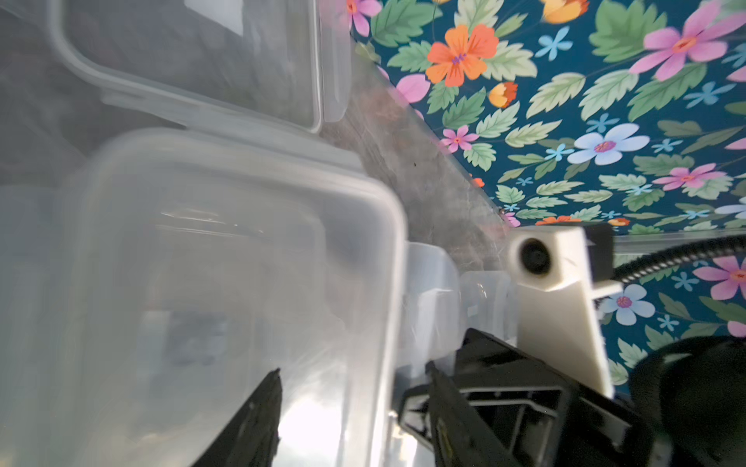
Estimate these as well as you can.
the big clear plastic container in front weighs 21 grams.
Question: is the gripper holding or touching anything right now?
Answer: nothing that i can see

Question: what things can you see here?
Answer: there are some clear plastic containers on a grey surface, a colourful patterned covering, and parts of a black and white robot arm with a cable.

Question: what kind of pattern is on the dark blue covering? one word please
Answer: floral

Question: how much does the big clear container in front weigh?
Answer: it weighs 21 grams.

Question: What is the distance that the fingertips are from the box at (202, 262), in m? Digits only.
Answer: 0.142

